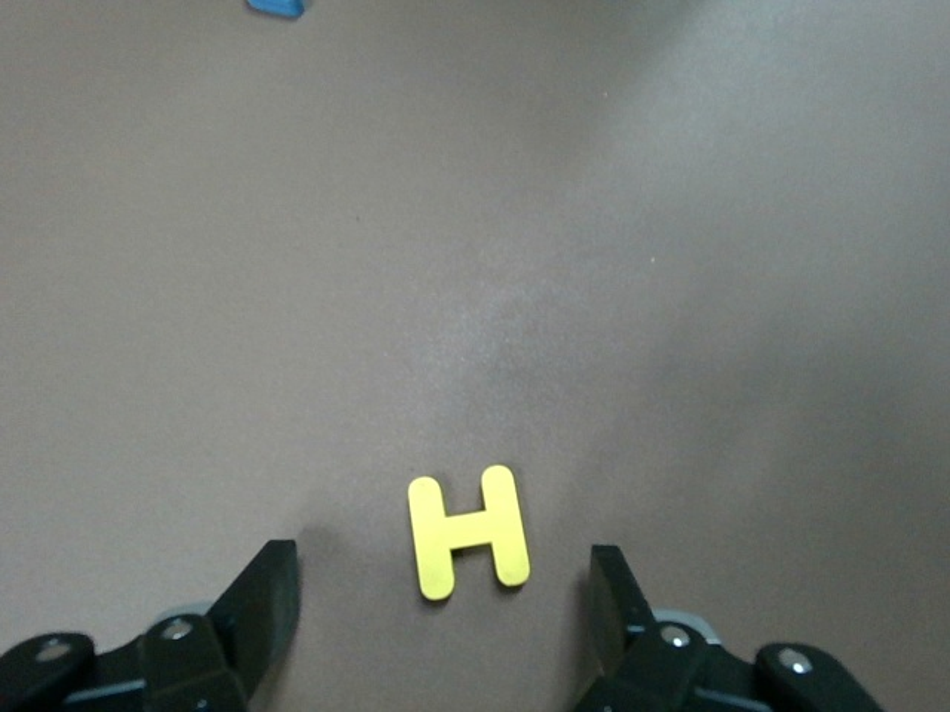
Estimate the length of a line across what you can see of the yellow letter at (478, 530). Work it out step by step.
Physical span ≈ 2.9 cm
Endpoints: (414, 541), (521, 524)
Apparent span = √((521 − 414)² + (541 − 524)²) = 108 px
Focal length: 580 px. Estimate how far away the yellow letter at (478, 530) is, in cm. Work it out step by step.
Depth = focal length × physical span ÷ apparent span = 580 × 2.9 ÷ 108 = 15.6 cm
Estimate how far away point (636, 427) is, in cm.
17.2
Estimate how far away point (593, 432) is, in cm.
17.1
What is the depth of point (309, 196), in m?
0.192
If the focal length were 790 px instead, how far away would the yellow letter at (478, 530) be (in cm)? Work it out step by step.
Depth = focal length × physical span ÷ apparent span = 790 × 2.9 ÷ 108 = 21.2 cm
